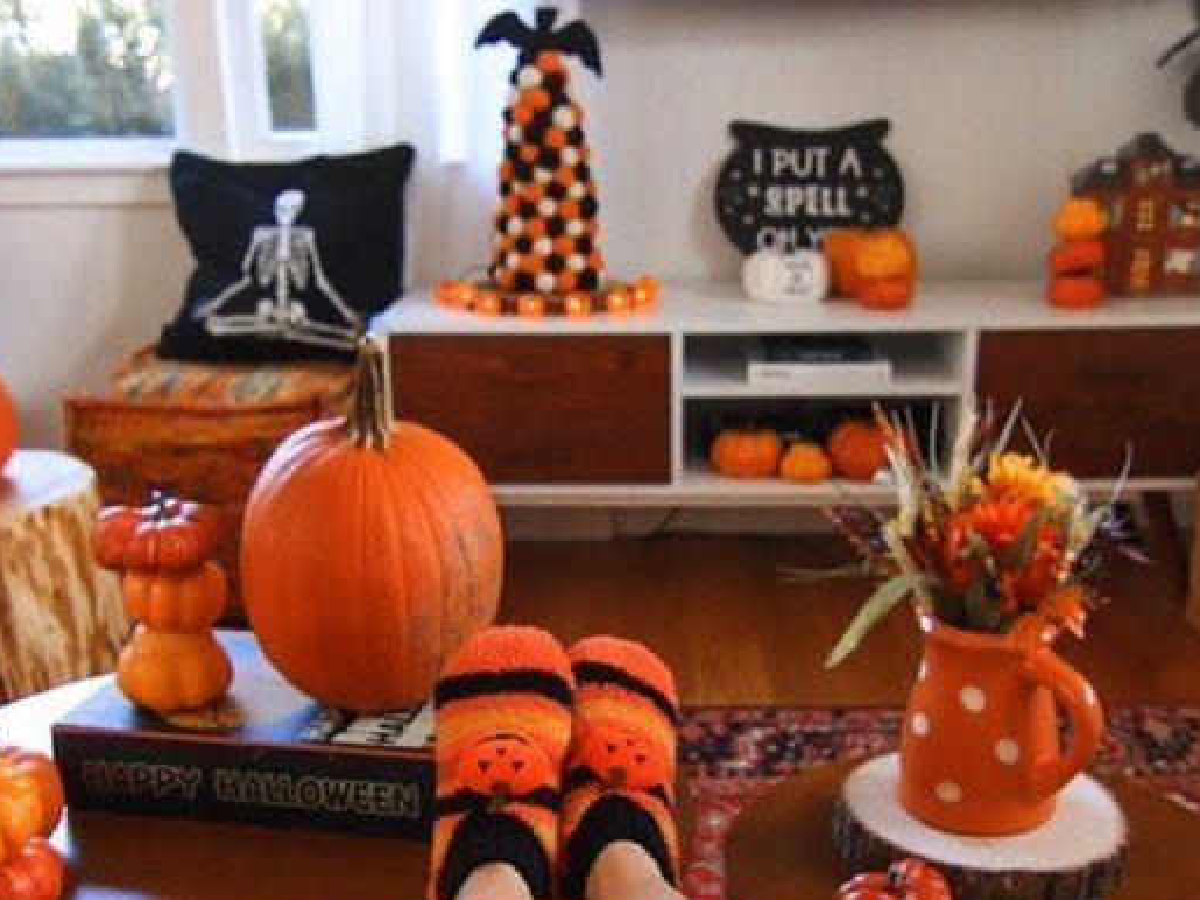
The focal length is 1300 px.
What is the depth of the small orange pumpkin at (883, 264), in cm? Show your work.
Endpoints: (886, 228), (886, 311)
Physical span: about 15.6 cm
Span in the image = 311 - 228 = 83 px
Distance = focal length * physical span / span in the image = 1300 * 15.6 / 83 = 244.3 cm
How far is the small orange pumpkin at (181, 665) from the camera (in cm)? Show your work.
Endpoints: (116, 673), (232, 672)
Physical span: about 9.1 cm
Span in the image = sqrt((232 - 116)^2 + (673 - 672)^2) = 116 px
Distance = focal length * physical span / span in the image = 1300 * 9.1 / 116 = 102.0 cm
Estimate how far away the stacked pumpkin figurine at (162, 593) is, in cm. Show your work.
Endpoints: (155, 495), (196, 717)
Physical span: about 17.7 cm
Span in the image = sqrt((196 - 155)^2 + (717 - 495)^2) = 226 px
Distance = focal length * physical span / span in the image = 1300 * 17.7 / 226 = 101.8 cm
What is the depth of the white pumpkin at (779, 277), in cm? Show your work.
Endpoints: (740, 277), (828, 277)
Physical span: about 16.8 cm
Span in the image = 828 - 740 = 88 px
Distance = focal length * physical span / span in the image = 1300 * 16.8 / 88 = 248.2 cm
